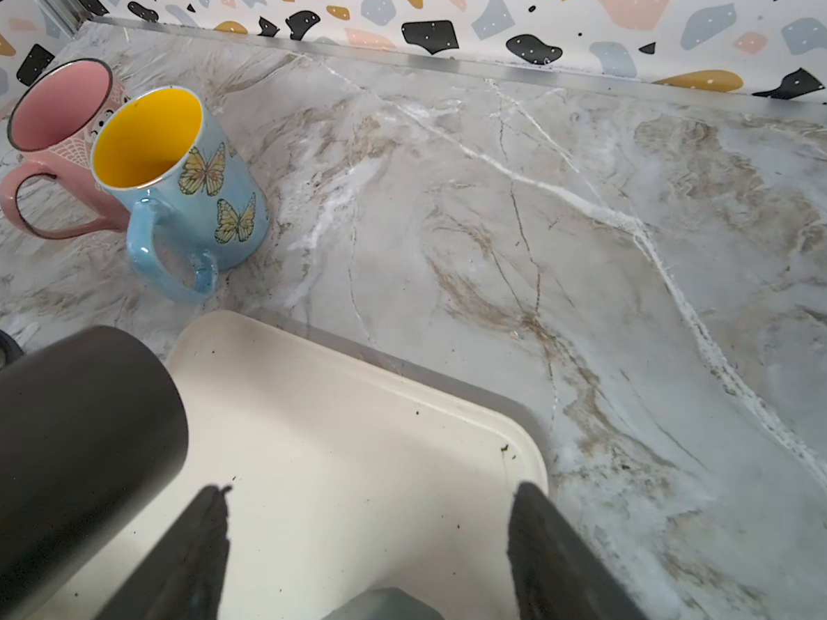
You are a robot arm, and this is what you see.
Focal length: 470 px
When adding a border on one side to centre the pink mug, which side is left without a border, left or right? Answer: Right
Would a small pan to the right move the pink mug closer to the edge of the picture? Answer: Yes
